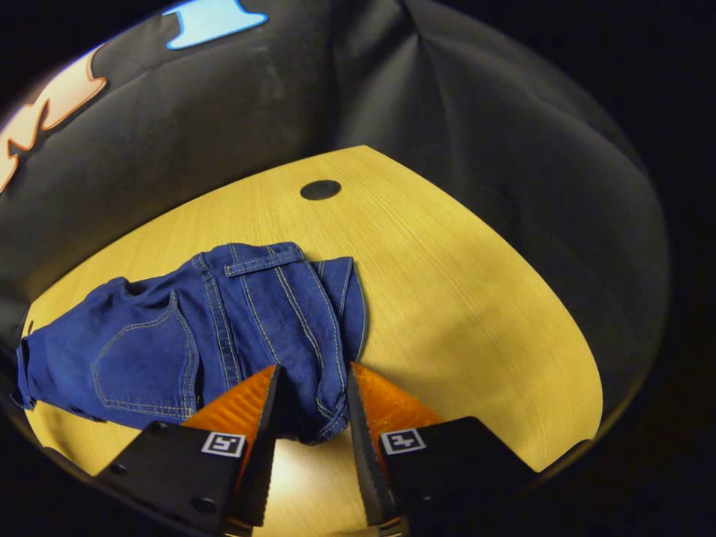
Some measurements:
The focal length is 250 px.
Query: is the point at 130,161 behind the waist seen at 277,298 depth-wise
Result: yes
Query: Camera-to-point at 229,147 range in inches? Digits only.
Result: 13.4
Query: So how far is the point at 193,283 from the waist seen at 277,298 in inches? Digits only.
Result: 3.2
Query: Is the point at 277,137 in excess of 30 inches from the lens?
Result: no
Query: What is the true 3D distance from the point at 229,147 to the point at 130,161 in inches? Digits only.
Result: 7.7
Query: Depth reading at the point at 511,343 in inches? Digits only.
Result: 6.4
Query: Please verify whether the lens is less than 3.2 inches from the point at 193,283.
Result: no
